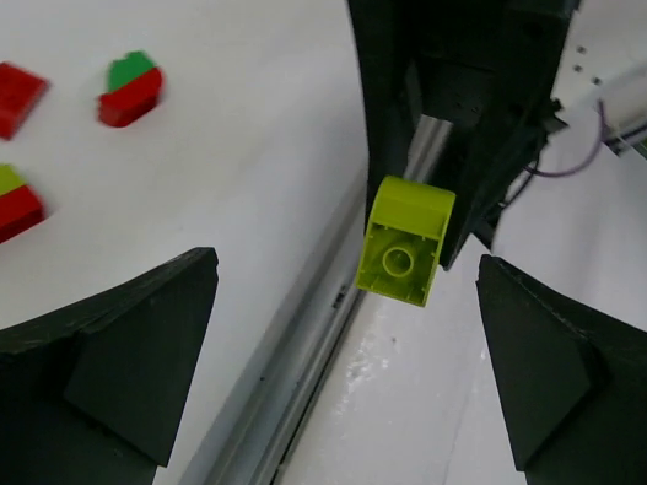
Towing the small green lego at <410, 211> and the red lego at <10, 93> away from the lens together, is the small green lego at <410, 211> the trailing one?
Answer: yes
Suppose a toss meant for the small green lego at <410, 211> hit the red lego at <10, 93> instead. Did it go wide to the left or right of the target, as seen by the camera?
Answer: left
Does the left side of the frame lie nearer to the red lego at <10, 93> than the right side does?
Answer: yes
